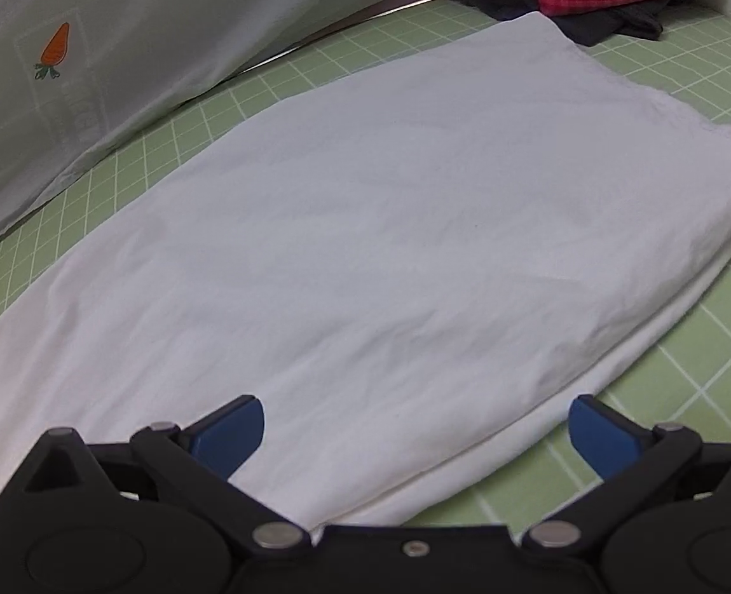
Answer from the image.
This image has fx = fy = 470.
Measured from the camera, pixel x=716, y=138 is 10 inches away.
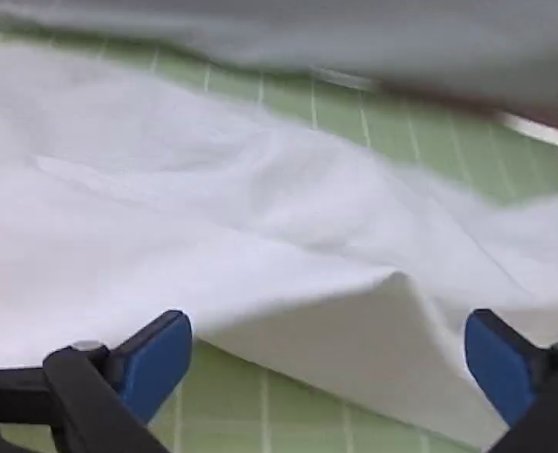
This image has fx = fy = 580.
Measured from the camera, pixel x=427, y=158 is 15 inches away.
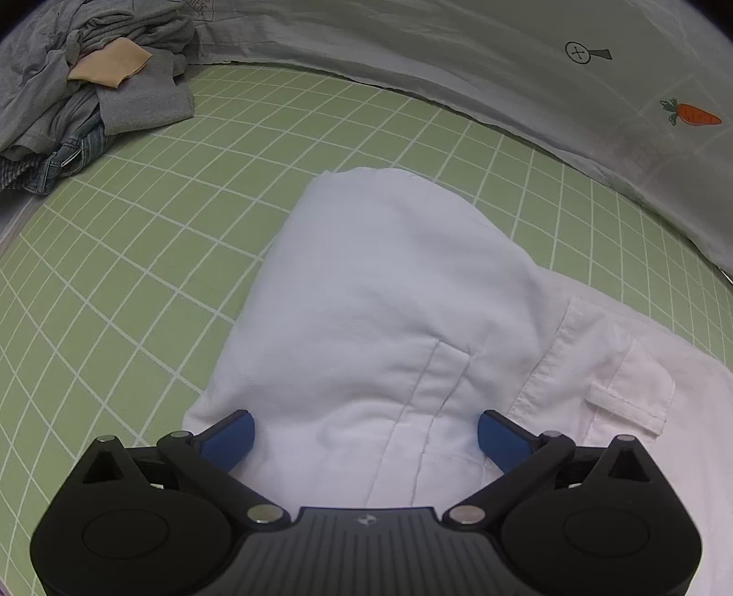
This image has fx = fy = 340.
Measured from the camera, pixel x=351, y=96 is 12 inches away.
